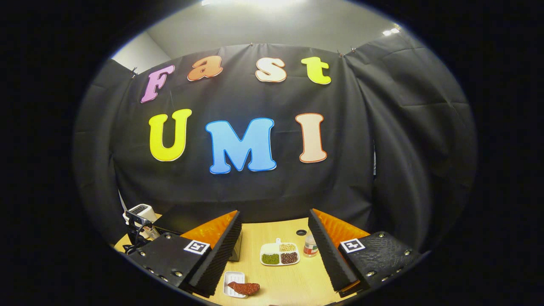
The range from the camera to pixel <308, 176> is 66.0 centimeters.
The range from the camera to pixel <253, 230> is 58.5 centimeters.
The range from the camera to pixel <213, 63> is 56.3 centimeters.
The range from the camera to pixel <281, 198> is 65.1 centimeters.
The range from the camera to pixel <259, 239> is 52.1 centimeters.
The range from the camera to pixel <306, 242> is 36.3 centimeters.
